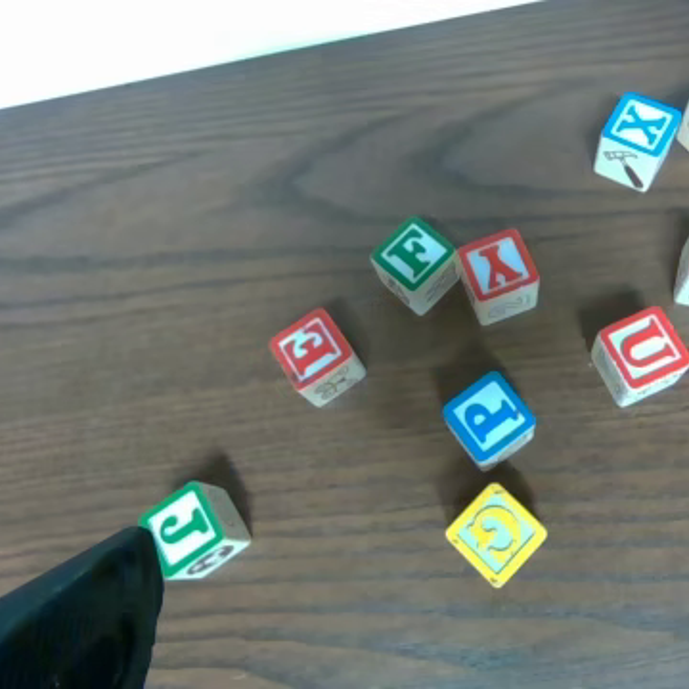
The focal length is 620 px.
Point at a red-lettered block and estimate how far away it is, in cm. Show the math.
Position in the image: (311, 351)
Edges: (293, 324), (340, 393)
Apparent span = sqrt((340 - 293)**2 + (393 - 324)**2) = 83 px
True span ~ 3.9 cm
Depth = focal length * true span / apparent span = 620 * 3.9 / 83 = 29.1 cm
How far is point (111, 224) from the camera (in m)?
0.353
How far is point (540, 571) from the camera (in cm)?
26.8
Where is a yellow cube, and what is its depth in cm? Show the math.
Position in the image: (494, 533)
Edges: (469, 507), (523, 561)
Apparent span = sqrt((523 - 469)**2 + (561 - 507)**2) = 76 px
True span ~ 2.9 cm
Depth = focal length * true span / apparent span = 620 * 2.9 / 76 = 23.7 cm
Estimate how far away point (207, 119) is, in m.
0.371
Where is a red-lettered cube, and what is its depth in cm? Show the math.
Position in the image: (498, 266)
Edges: (485, 237), (514, 314)
Apparent span = sqrt((514 - 485)**2 + (314 - 237)**2) = 82 px
True span ~ 3.9 cm
Depth = focal length * true span / apparent span = 620 * 3.9 / 82 = 29.5 cm
